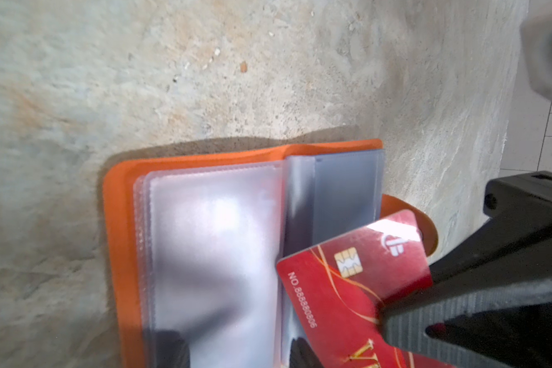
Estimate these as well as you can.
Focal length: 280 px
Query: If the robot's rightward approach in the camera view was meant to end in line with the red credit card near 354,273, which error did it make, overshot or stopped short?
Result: stopped short
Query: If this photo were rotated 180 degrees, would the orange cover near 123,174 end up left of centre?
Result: no
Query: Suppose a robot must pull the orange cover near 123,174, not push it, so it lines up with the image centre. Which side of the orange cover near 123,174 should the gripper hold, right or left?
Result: right
